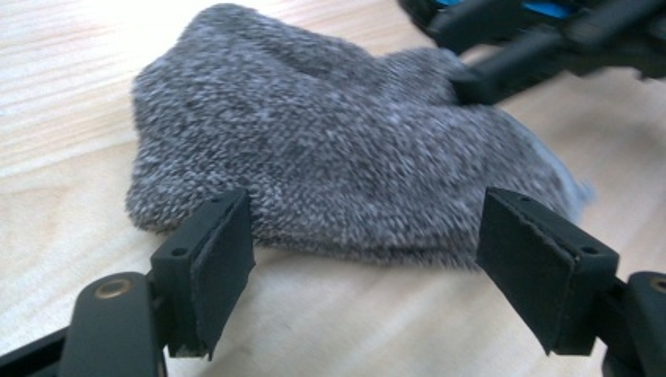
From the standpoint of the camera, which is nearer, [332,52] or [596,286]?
[596,286]

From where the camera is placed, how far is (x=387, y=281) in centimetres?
12.7

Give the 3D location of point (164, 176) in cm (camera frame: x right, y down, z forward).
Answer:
(-4.6, -0.3, 9.3)

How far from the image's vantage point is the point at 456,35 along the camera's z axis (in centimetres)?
16.0

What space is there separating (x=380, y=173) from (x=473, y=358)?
0.251 ft

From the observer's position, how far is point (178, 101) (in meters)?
0.098

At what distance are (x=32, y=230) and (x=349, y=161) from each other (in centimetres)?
10.5

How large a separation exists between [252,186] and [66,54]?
0.376 feet

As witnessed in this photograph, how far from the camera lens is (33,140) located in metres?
0.123

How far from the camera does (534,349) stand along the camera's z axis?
126mm

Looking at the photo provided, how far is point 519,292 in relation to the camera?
0.078 m

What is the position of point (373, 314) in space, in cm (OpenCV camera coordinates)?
(1.4, 4.5, 12.0)

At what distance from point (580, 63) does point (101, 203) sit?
0.181 meters

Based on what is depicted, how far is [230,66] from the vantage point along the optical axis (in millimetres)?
103

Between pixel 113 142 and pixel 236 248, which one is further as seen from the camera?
pixel 113 142

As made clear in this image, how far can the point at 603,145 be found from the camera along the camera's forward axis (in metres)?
0.188

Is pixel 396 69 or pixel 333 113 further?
pixel 396 69

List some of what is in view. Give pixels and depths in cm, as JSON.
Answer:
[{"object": "grey sock", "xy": [338, 148], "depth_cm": 10.0}]
